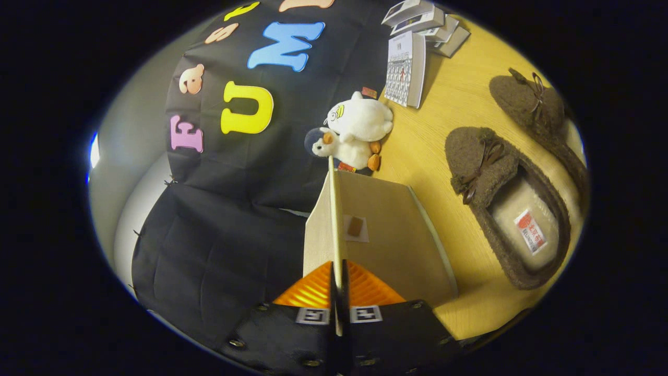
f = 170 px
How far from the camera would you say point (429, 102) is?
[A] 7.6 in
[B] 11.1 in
[B]
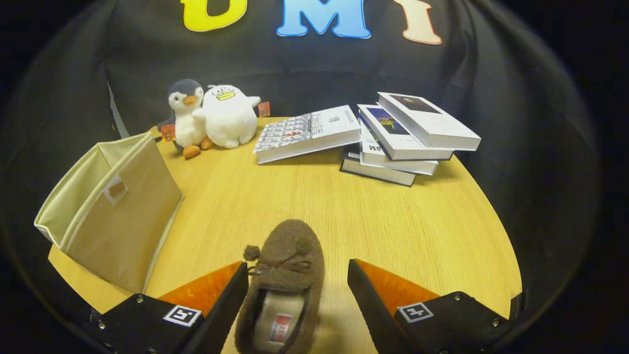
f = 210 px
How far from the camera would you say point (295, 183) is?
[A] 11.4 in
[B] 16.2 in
[B]
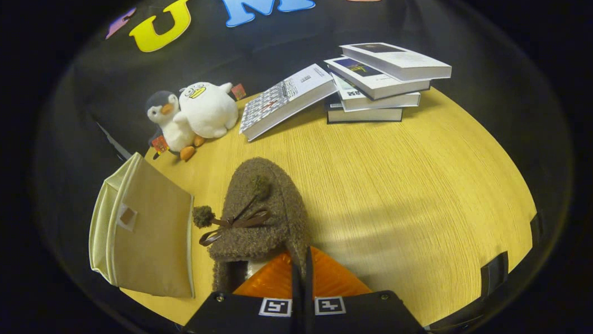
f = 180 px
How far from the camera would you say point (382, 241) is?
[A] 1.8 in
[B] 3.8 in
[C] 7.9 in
[C]
